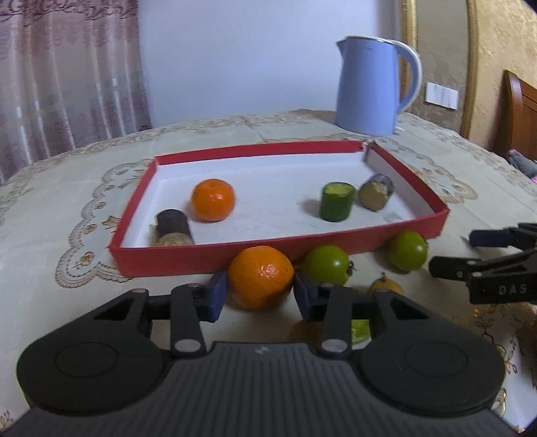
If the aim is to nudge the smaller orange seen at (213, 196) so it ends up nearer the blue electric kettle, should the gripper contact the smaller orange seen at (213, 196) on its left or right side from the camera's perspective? Left.
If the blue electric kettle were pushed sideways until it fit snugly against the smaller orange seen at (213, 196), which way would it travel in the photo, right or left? Left.
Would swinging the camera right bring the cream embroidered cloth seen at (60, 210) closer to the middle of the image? No.
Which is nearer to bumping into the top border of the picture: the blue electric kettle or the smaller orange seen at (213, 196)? The blue electric kettle.
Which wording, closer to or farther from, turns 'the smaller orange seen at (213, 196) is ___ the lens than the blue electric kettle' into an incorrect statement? Farther from.
